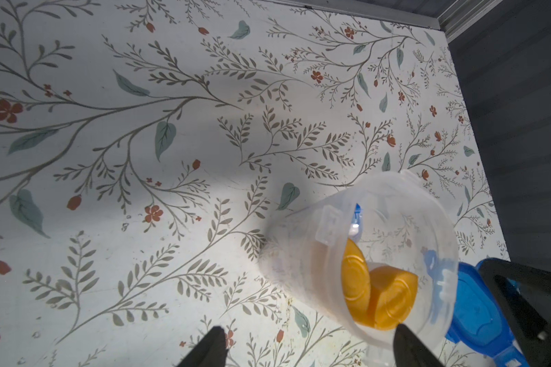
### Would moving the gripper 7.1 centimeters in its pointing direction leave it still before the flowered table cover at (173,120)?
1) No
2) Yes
2

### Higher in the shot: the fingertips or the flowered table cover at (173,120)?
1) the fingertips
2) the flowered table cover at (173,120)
2

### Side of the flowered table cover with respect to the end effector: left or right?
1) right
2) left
2

